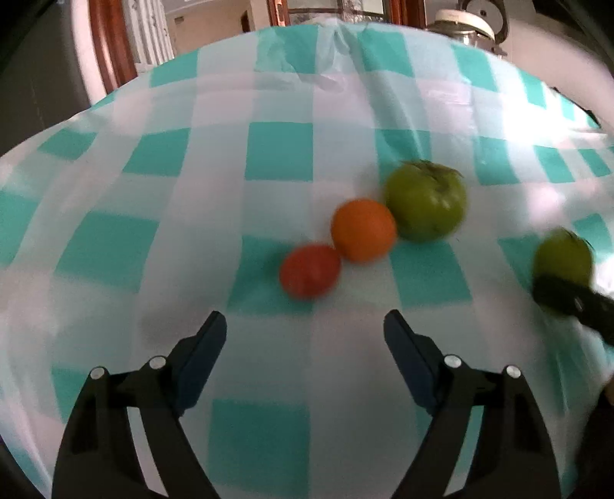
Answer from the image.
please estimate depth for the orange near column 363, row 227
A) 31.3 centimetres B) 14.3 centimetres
B) 14.3 centimetres
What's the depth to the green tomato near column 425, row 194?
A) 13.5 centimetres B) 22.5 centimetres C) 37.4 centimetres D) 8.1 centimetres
A) 13.5 centimetres
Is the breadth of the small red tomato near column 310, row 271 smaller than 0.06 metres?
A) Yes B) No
A) Yes
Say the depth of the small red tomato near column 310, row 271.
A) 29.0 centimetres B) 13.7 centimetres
B) 13.7 centimetres
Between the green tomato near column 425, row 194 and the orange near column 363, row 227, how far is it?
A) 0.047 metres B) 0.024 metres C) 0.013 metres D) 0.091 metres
A) 0.047 metres
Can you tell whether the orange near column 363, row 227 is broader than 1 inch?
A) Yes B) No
A) Yes
